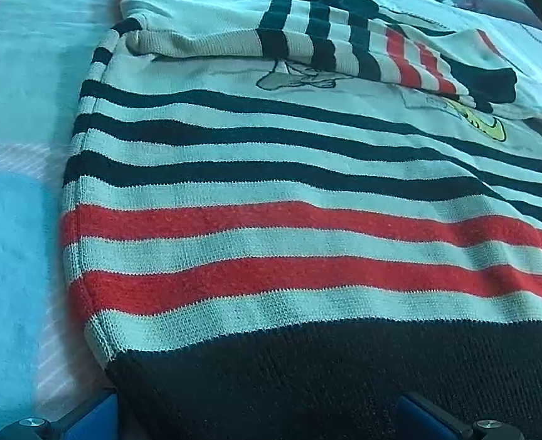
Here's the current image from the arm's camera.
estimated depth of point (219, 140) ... 25.9 centimetres
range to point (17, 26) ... 33.2 centimetres
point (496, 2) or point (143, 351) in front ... point (143, 351)
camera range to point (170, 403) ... 14.0 centimetres
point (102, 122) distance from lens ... 24.0 centimetres
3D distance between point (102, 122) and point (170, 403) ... 16.2 centimetres
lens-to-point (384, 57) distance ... 37.5 centimetres
